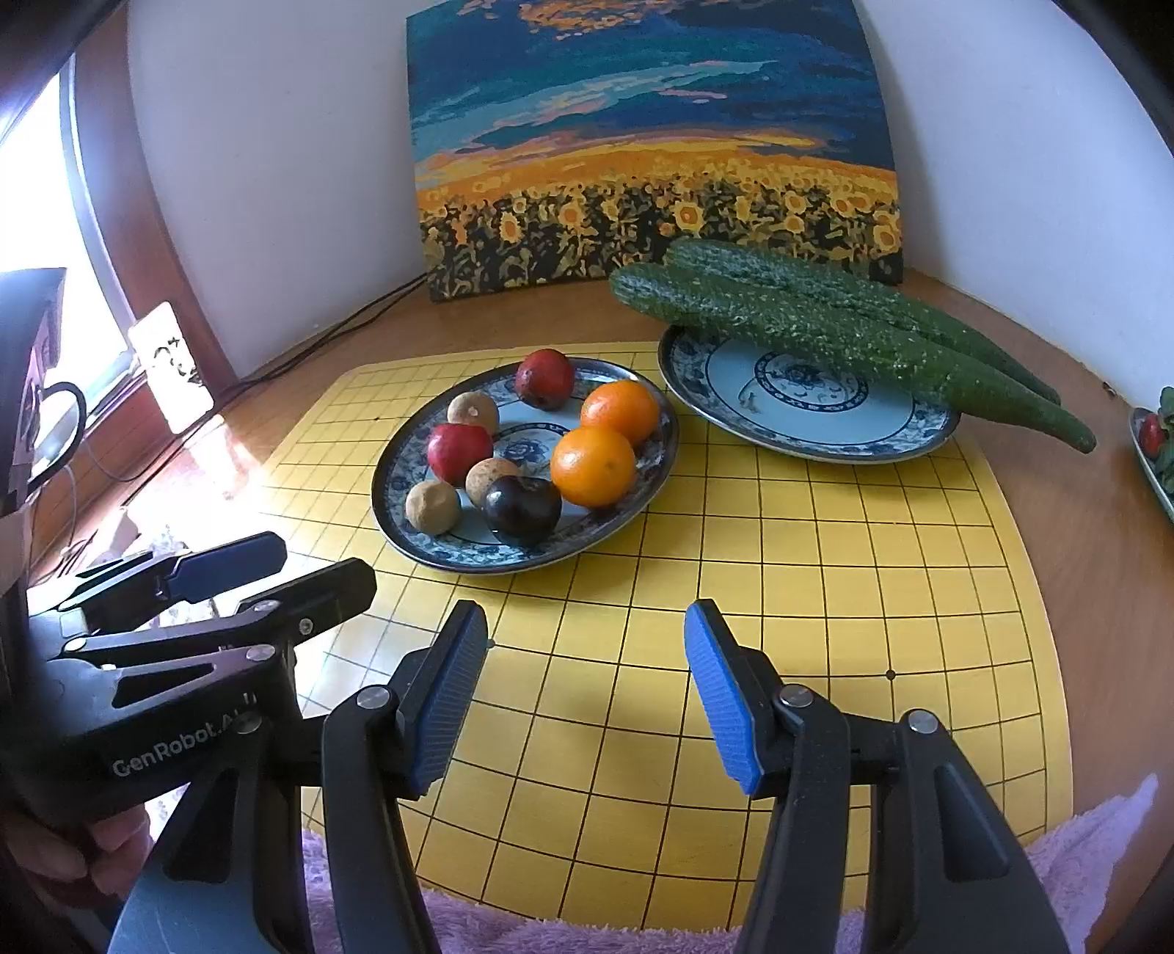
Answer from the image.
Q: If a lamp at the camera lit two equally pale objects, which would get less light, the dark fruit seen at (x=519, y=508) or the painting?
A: The painting.
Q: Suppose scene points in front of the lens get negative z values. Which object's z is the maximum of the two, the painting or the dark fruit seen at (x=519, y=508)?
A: The dark fruit.
